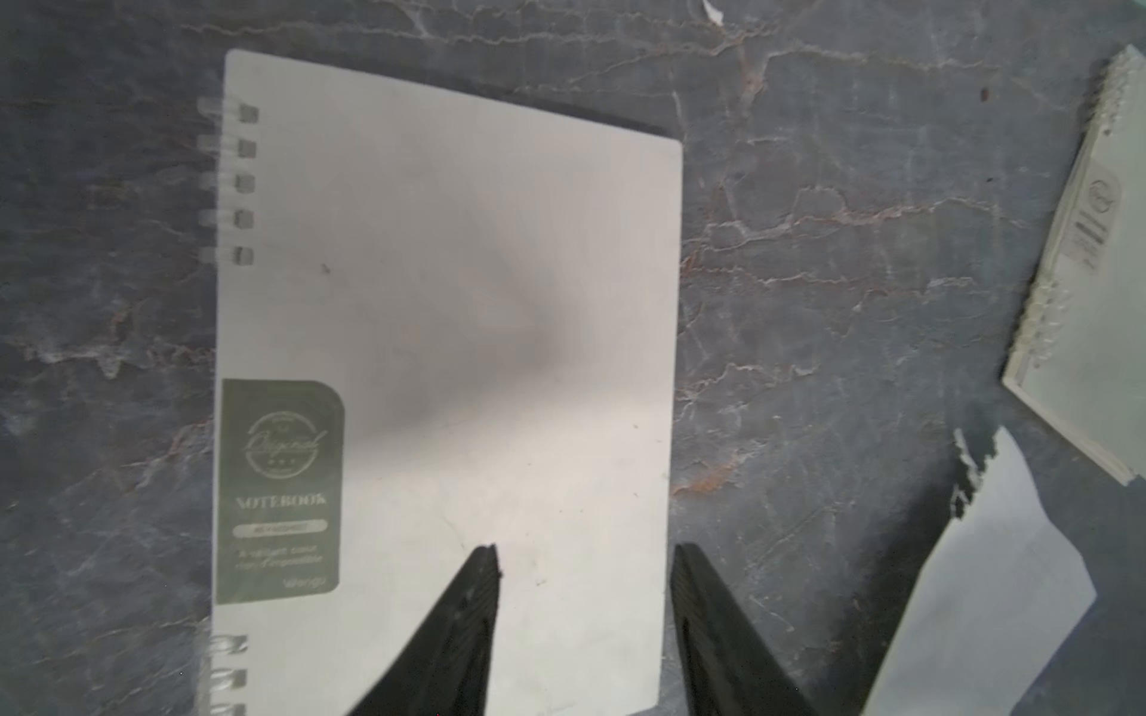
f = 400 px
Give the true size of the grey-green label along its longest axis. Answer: ~7 centimeters
